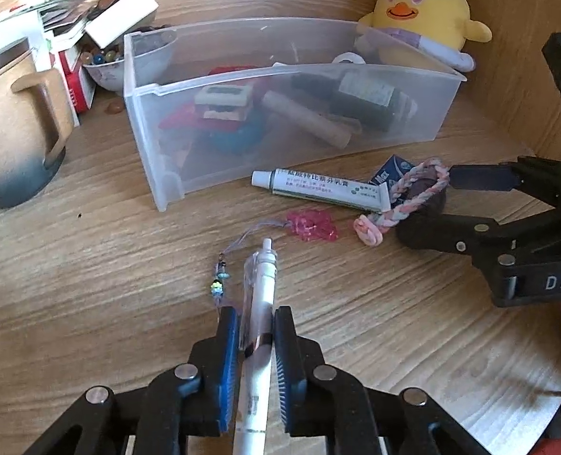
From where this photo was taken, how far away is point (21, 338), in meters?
0.102 m.
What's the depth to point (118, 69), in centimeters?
21.9 cm.
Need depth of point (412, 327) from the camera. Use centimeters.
13.0 cm.
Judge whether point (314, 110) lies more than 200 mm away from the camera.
No.
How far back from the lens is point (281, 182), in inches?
6.7 in.
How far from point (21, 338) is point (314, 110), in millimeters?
214 mm.
